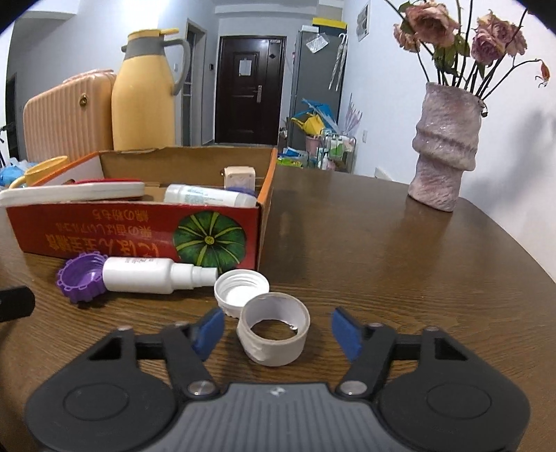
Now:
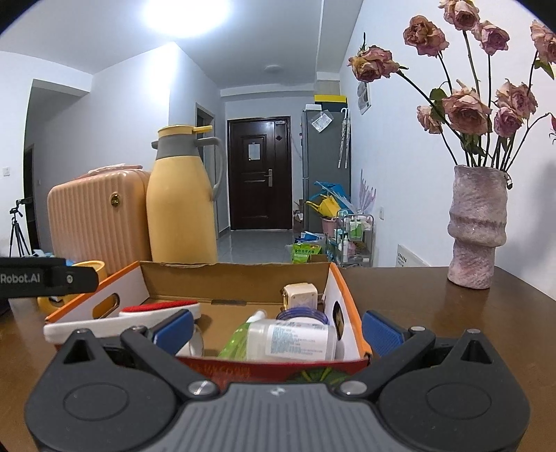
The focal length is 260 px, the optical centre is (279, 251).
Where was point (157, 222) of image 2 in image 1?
[120, 116]
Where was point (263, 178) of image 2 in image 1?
[251, 94]
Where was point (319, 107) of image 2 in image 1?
[316, 29]
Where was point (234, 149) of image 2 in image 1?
[224, 64]
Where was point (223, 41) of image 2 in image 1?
out of view
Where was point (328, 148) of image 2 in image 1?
[320, 69]
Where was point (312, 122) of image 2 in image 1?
[307, 42]
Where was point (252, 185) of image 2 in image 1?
[240, 100]
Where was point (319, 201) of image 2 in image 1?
[305, 119]
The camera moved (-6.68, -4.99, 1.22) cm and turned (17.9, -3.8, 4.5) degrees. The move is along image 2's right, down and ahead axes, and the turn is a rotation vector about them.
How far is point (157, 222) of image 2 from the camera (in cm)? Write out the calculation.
In image 1: (120, 116)
Lens distortion: too large to triangulate
Depth ≈ 44.7 cm
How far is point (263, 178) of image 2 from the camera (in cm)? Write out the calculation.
In image 1: (251, 94)
Lens distortion: too large to triangulate
Depth ≈ 453.3 cm
